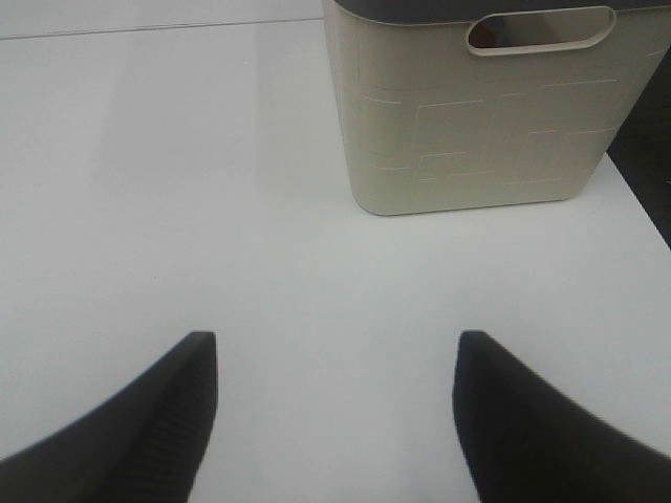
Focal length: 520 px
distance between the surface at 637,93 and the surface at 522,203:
13cm.
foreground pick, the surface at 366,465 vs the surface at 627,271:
The surface at 366,465.
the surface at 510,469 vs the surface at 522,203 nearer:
The surface at 510,469.
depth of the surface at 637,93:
37cm.
